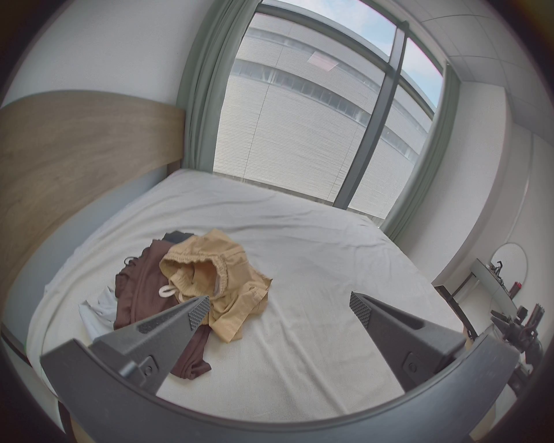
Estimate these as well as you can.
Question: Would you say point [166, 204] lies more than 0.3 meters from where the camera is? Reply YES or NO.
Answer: YES

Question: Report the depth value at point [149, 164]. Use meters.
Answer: 0.650 meters

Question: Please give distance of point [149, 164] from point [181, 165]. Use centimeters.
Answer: 45.3 centimeters

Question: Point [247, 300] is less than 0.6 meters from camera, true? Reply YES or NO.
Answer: YES

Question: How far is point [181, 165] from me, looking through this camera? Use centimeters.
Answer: 107.3 centimeters

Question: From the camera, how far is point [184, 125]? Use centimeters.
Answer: 92.3 centimeters

